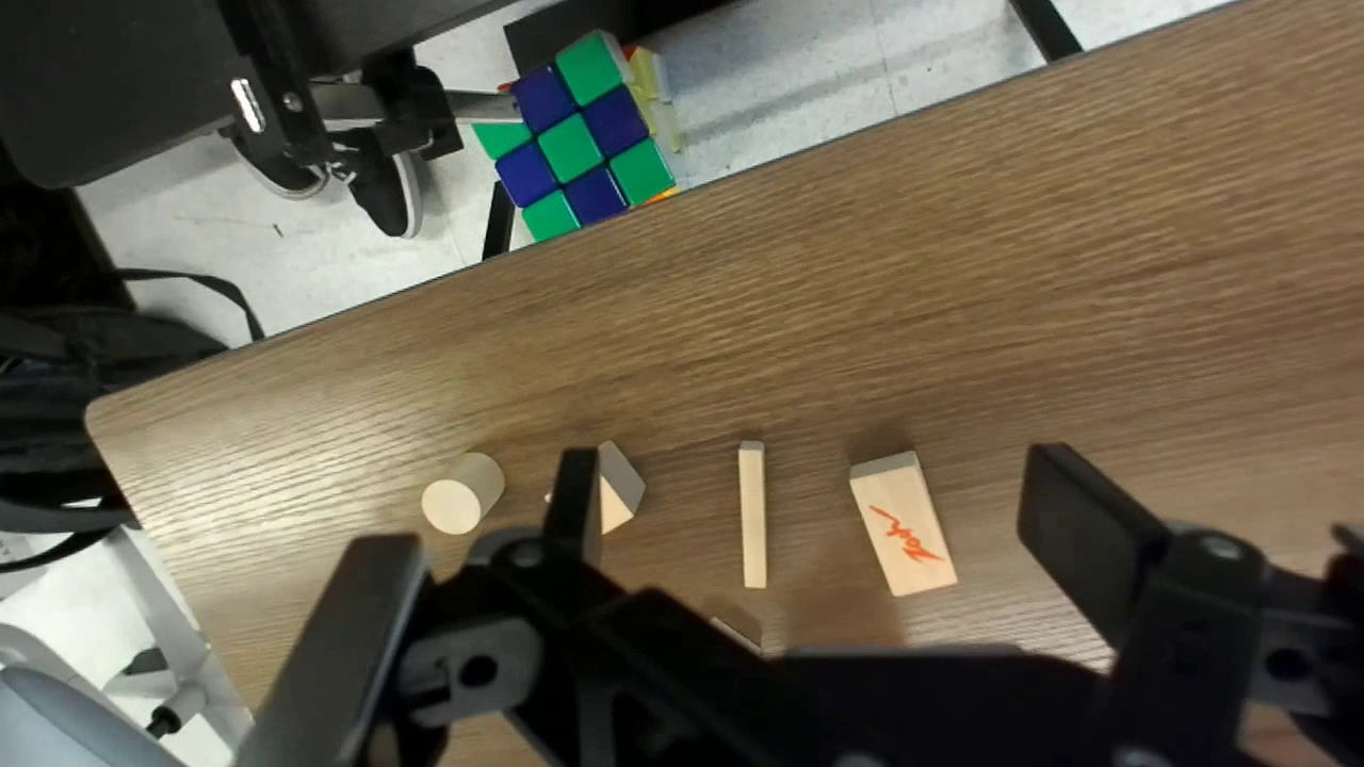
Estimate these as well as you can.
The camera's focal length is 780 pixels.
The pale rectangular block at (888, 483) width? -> Close to 29 mm.
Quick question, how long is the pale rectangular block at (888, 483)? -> Around 62 mm long.
